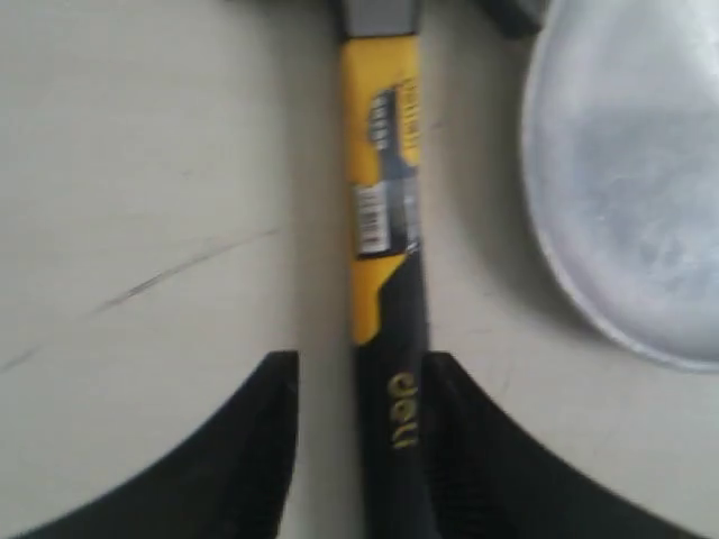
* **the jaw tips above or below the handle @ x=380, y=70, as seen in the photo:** Below
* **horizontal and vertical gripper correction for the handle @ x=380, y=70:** Right 0.6cm and up 6.2cm
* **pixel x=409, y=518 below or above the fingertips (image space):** Below
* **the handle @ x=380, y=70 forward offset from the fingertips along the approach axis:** 9.0cm
